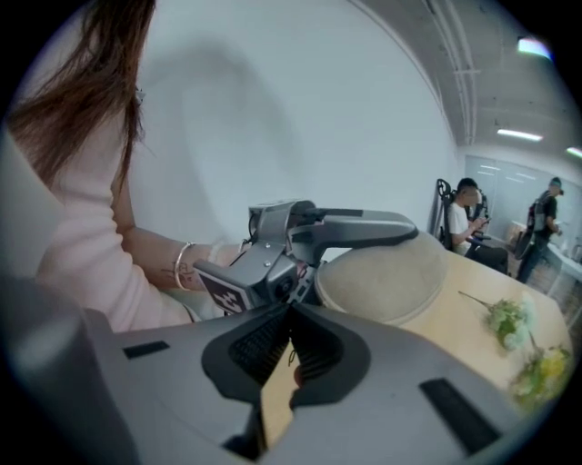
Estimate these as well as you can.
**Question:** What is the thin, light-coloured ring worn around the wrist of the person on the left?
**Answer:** It is a bracelet.

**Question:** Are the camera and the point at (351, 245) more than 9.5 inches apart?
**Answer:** Nope

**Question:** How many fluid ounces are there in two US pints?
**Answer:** 32 fluid ounces

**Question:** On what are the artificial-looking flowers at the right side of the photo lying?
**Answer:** The flowers are lying on a light wooden table.

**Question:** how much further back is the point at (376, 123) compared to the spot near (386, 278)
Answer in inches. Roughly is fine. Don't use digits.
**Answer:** Eleven inches

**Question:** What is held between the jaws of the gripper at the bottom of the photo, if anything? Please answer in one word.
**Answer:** Nothing

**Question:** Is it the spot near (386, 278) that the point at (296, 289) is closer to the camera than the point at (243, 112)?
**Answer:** Yep

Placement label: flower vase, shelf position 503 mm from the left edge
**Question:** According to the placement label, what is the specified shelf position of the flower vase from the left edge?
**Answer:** The specified position is 503 mm from the left edge.

